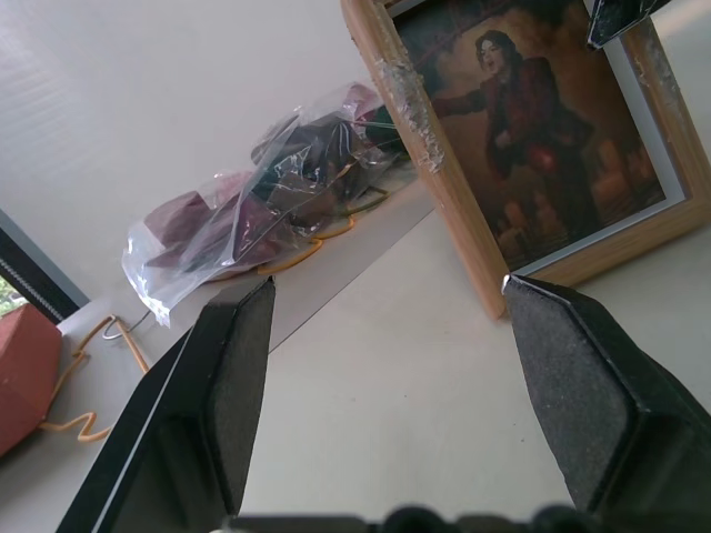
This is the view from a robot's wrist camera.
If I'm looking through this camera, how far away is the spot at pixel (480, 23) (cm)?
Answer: I'd say 21.2cm.
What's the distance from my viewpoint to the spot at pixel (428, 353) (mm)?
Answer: I'd estimate 221mm.
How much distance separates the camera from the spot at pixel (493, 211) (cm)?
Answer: Depth: 22.2cm.
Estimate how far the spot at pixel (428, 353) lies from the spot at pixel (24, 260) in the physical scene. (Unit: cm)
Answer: They're about 88.6cm apart.
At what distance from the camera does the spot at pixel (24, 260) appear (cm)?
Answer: 81.2cm, roughly.
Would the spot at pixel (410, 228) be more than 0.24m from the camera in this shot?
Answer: yep
